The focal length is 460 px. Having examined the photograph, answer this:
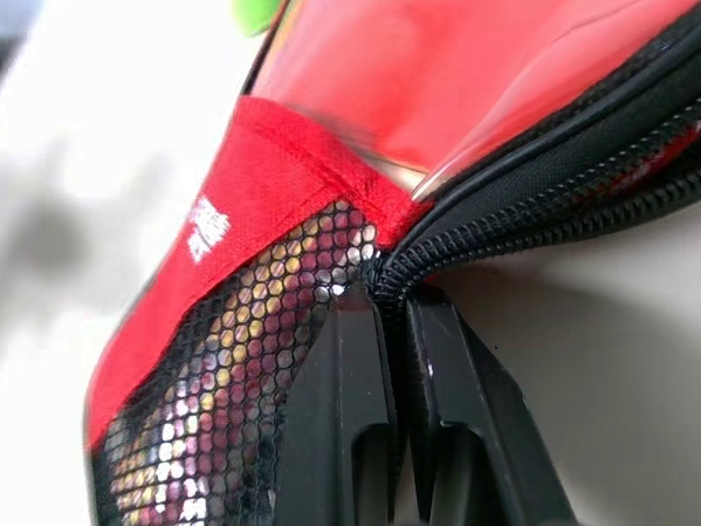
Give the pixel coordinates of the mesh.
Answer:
(224,396)

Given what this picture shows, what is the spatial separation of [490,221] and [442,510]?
0.141 ft

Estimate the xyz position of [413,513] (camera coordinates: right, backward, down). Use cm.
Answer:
(1.1, -7.8, 4.2)

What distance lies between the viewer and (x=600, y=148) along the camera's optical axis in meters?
0.067

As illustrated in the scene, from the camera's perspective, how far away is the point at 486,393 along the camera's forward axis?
6.5 centimetres

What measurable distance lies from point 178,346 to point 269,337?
0.033 meters

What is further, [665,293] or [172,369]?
[172,369]

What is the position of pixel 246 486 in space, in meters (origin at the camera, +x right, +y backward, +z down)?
(-0.022, -0.099, 0.048)

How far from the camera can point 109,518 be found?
0.118m

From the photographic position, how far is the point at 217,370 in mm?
109

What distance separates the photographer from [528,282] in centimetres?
9.2

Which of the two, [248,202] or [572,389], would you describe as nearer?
[572,389]

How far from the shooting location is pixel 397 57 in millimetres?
115

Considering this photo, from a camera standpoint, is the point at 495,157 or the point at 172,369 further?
the point at 172,369

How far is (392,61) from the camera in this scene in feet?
0.379

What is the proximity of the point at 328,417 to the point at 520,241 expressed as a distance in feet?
0.132

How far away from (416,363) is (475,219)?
0.082ft

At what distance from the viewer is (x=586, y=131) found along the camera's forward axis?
0.068 m
